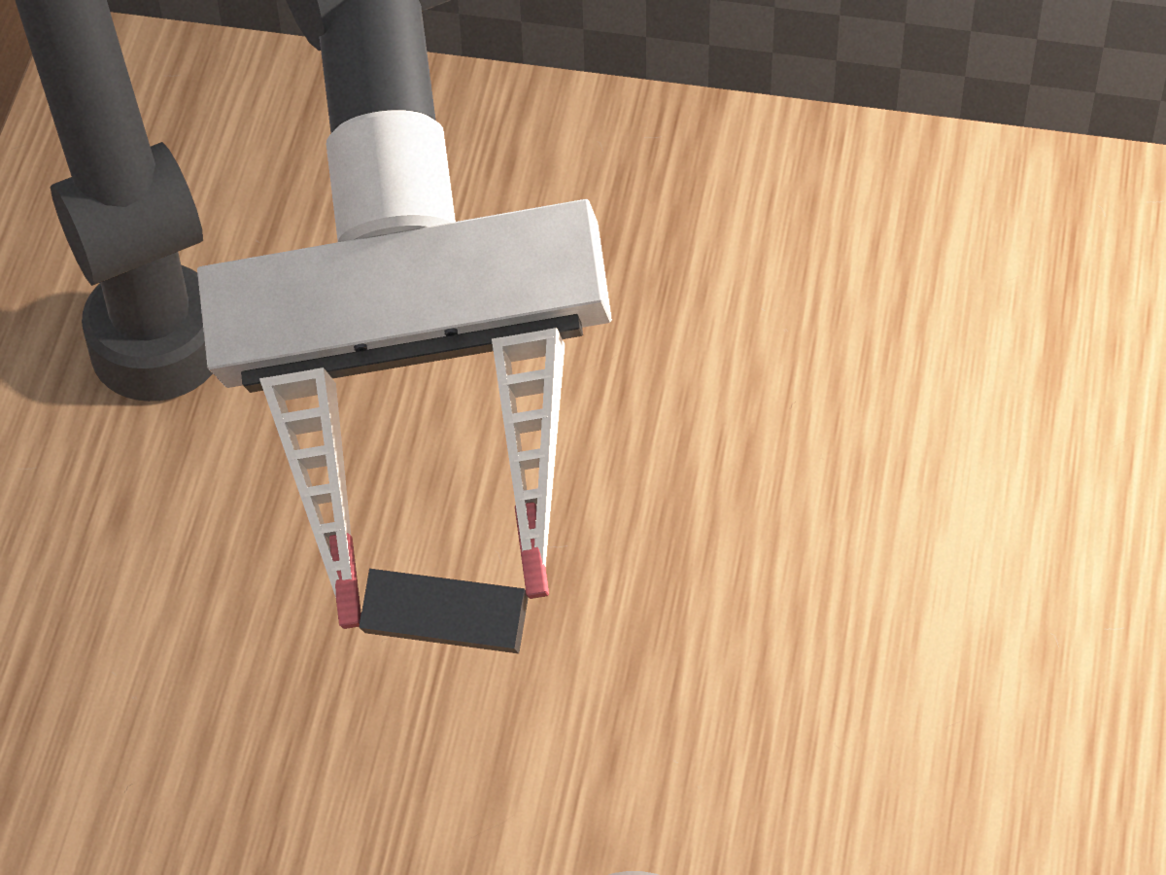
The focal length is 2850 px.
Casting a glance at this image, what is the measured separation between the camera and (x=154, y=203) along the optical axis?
1.335 metres

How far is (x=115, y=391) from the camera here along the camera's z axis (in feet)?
4.674

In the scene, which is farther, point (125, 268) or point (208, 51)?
point (208, 51)

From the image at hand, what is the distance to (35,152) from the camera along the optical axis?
1526 mm

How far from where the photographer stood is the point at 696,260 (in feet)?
4.833

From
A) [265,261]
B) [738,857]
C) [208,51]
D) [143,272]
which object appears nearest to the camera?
[265,261]

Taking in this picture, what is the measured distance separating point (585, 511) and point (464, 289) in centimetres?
35.3

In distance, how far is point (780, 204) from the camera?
1.494m

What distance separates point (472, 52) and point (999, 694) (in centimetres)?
47.9

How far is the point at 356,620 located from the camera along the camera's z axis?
1.029 metres

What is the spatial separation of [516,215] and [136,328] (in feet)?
1.315

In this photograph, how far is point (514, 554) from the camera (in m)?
1.369

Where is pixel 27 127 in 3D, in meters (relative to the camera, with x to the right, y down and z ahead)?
(-0.299, -0.167, 1.536)

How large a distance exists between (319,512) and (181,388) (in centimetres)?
39.0

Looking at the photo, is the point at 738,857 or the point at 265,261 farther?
the point at 738,857

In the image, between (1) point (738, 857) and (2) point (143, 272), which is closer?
(1) point (738, 857)

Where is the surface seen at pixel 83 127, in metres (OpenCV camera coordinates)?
(-0.229, -0.142, 1.303)

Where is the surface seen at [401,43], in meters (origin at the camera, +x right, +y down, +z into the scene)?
(-0.068, -0.148, 1.070)

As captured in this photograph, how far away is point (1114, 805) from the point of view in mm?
1283

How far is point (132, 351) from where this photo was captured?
140.1 centimetres

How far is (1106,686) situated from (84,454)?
1.668 ft

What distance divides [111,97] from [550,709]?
34.5 cm

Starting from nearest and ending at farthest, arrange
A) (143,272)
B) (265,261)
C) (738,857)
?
(265,261), (738,857), (143,272)
